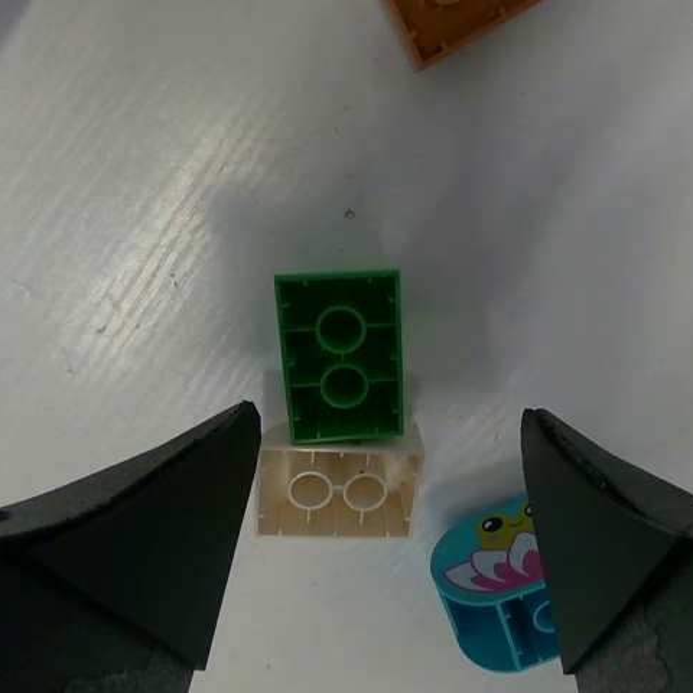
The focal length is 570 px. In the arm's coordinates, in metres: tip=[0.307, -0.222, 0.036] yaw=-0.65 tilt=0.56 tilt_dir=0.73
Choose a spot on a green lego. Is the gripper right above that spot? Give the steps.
Green lego: pixel (337, 318)
Spot straight below the gripper: (385, 401)
Error right in the image ≈ -0.013 m
Error up in the image ≈ 0.024 m
Image right, in the arm's axes = (cos(yaw), sin(yaw)) = (cos(-0.65), sin(-0.65)) = (0.796, -0.605)
Image up, in the arm's axes = (-sin(yaw), cos(yaw)) = (0.605, 0.796)
Move = error right × image right + error up × image up = -0.013 × (0.796, -0.605) + 0.024 × (0.605, 0.796) = (0.004, 0.027) m
Goal = tip + move = (0.307, -0.222) + (0.004, 0.027) = (0.311, -0.195) m
Distance to move = √(0.004² + 0.027²) = 0.027 m
Lined up (within 0.02 m)? 0.027 ≥ 0.02, so no
